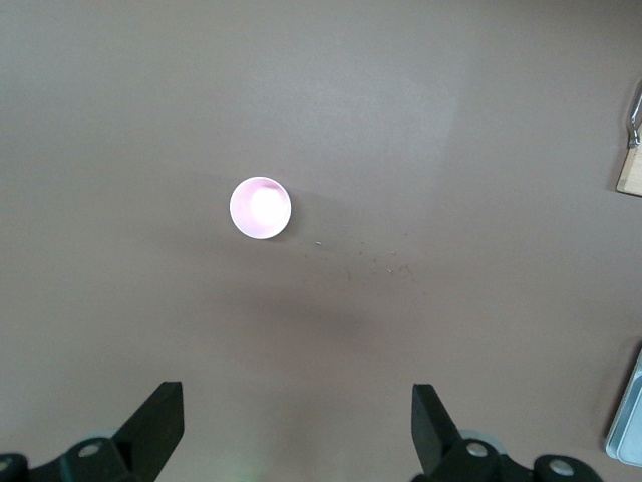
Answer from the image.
sensor-to-surface at <280, 388> distance: 619mm
the cup located at <260, 207> observed depth: 556mm
camera depth of the surface at <7, 206>: 570mm
